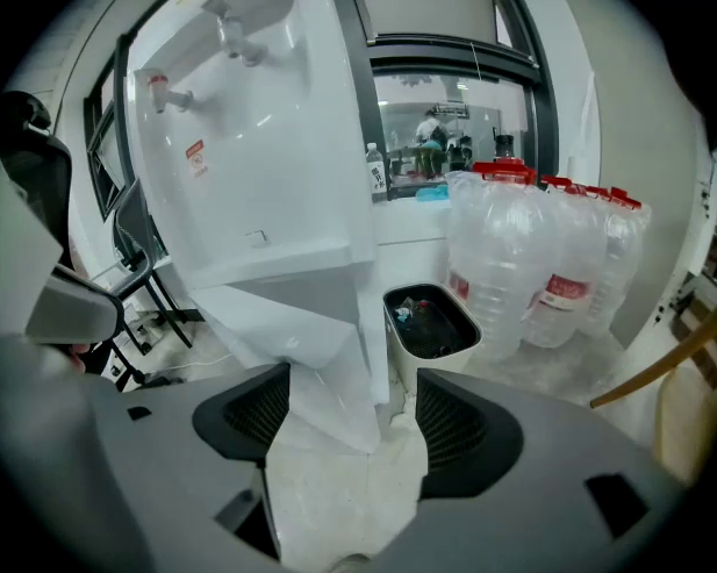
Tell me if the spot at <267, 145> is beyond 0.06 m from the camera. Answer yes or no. yes
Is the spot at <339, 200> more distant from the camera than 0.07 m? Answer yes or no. yes
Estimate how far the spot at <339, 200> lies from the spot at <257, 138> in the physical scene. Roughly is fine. Looks like 0.11 m.
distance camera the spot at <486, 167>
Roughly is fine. It's roughly 0.25 m from the lens.
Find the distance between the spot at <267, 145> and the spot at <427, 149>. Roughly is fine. I get 1.02 m.
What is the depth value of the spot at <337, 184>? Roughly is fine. Approximately 0.16 m.
